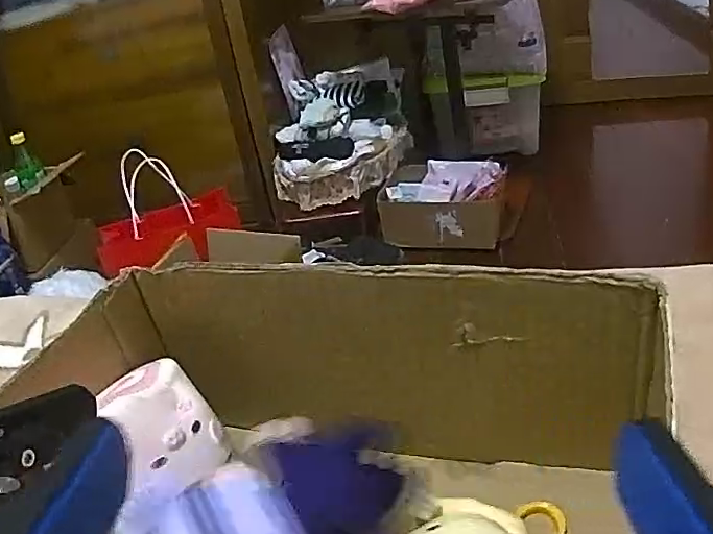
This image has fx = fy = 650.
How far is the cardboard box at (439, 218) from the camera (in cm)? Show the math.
Physical size ≈ 24.4 cm
Edge pixels: (380, 218), (506, 220)
Apparent size = √((506 − 380)² + (220 − 218)²) = 126 px
Depth = focal length × physical size ÷ apparent size = 650 × 24.4 ÷ 126 = 125.9 cm
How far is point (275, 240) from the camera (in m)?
0.892
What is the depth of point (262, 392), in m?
0.311
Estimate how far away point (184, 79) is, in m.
1.377
